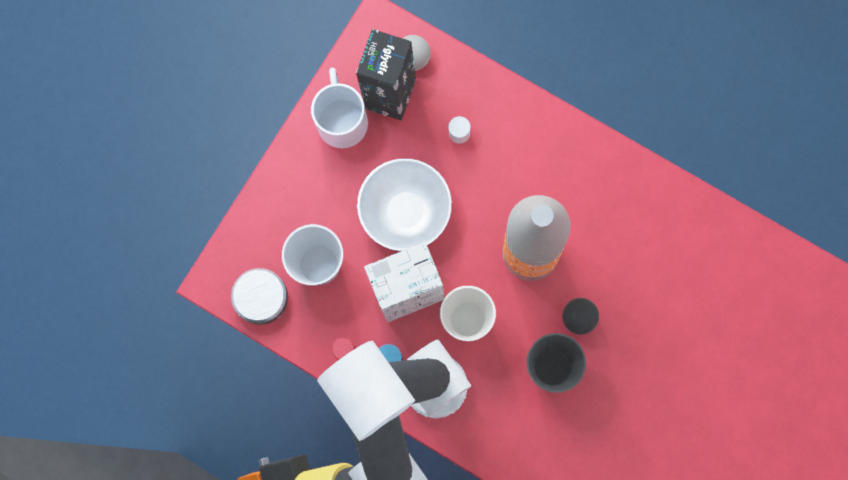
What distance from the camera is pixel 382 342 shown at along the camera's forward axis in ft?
6.978

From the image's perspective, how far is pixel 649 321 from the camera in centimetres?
212.1

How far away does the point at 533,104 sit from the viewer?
2185 millimetres

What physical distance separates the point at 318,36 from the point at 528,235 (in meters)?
1.296

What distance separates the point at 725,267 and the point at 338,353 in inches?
24.23

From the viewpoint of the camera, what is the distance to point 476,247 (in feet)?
7.048

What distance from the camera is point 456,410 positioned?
2.099m

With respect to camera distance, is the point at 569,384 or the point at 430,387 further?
the point at 569,384

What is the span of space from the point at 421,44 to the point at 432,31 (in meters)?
0.067

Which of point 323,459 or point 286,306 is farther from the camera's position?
point 323,459

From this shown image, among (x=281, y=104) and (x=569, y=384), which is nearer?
(x=569, y=384)

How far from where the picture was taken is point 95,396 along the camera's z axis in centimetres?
291.3

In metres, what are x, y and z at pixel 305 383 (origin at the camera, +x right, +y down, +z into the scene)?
(-0.251, 0.304, 2.905)

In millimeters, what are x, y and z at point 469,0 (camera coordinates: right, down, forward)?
(101, -531, 3041)

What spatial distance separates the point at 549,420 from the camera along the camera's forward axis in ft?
6.887

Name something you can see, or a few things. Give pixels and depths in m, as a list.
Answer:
- box [386, 74]: 1.994 m
- can [259, 296]: 2.109 m

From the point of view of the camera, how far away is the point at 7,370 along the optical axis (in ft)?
9.605

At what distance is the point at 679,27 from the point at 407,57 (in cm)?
117.8
